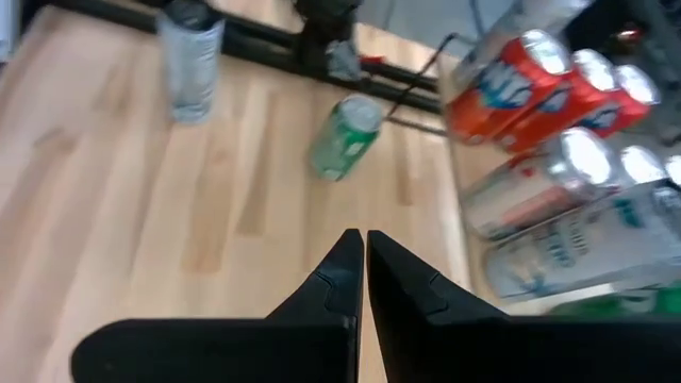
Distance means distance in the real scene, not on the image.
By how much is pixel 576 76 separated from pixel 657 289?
8.09 inches

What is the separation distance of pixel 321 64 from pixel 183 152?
25.6 cm

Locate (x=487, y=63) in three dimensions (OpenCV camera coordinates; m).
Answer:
(0.164, -0.137, 0.378)

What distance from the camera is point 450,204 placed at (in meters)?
0.556

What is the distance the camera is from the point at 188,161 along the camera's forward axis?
42.8cm

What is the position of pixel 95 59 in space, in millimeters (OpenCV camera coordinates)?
(-314, -166, 442)

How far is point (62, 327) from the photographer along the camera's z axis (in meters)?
0.313

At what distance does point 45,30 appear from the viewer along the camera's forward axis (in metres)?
0.434

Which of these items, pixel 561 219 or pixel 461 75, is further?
pixel 461 75

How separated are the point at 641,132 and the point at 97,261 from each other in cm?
356.7

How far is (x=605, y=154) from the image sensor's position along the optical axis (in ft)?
0.918

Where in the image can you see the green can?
(345, 135)

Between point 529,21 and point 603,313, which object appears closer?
point 603,313

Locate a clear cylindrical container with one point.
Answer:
[190,55]

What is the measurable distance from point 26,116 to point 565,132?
1.772 ft

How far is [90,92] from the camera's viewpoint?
42.1 centimetres

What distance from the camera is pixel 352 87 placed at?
581 mm

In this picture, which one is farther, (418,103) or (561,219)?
(418,103)

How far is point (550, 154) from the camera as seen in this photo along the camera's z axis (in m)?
0.270
